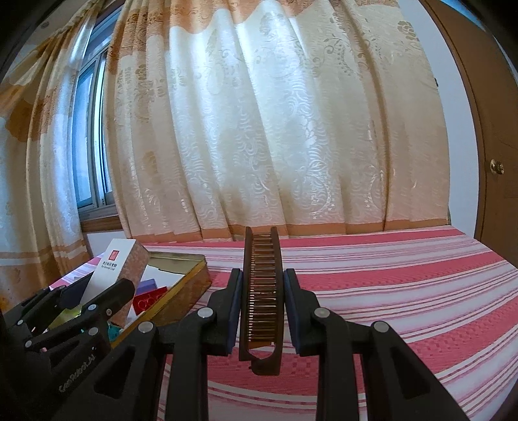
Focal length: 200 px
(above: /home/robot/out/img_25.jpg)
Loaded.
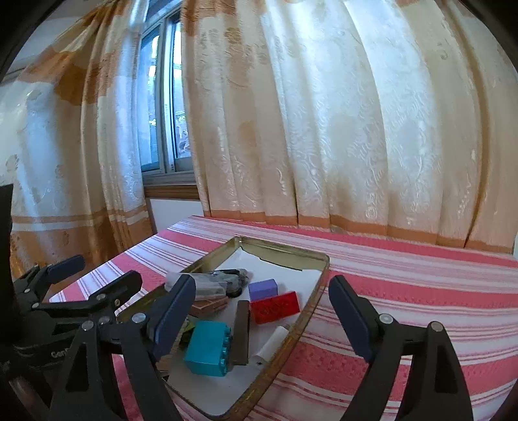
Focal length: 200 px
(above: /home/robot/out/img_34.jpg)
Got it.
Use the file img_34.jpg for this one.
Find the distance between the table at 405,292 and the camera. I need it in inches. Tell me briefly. 10.4 in or so.
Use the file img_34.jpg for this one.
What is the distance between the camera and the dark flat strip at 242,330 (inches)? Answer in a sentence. I'd say 8.5 in.
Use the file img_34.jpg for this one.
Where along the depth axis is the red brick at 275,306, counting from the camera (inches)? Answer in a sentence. It's about 9.8 in away.
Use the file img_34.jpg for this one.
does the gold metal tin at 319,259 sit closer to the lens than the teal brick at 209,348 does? no
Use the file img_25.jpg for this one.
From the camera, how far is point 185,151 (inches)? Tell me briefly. About 18.3 in from the camera.
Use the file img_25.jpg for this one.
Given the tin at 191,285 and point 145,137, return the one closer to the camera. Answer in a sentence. That would be the tin at 191,285.
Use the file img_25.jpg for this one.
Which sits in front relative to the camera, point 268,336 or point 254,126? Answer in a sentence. Point 268,336 is closer to the camera.
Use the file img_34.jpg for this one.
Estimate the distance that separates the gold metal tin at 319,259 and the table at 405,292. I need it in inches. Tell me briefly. Approximately 6.8 in.
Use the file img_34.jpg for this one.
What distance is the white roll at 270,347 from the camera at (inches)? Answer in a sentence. I'd say 6.9 in.
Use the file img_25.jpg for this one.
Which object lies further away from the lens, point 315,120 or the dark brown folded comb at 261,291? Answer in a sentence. The farther one is point 315,120.
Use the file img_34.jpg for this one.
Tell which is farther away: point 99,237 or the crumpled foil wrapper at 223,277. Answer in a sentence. I'd go with point 99,237.
